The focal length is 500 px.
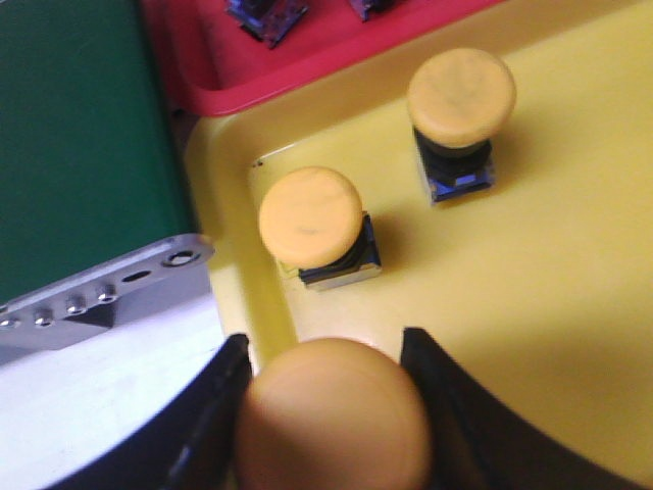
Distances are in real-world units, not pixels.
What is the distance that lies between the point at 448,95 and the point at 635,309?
127 millimetres

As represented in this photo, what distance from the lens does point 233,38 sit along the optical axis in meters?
0.298

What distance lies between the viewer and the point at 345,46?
0.248 meters

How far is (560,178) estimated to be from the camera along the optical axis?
0.241 metres

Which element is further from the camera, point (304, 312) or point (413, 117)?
point (304, 312)

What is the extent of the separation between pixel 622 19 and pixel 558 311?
0.510ft

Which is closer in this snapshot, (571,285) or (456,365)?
(456,365)

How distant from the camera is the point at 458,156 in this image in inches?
8.06

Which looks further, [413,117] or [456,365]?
[413,117]

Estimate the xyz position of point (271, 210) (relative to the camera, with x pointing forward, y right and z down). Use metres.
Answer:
(0.182, -0.019, -0.008)

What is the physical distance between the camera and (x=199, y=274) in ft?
0.867

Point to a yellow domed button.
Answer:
[336, 413]

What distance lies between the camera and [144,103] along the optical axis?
21.6cm

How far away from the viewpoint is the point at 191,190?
21.2 centimetres

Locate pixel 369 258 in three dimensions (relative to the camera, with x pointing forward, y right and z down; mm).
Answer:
(221, 21, 11)

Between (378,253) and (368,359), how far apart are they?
136 millimetres

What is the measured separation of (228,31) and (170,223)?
0.156 meters

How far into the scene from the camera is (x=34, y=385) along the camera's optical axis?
0.872ft
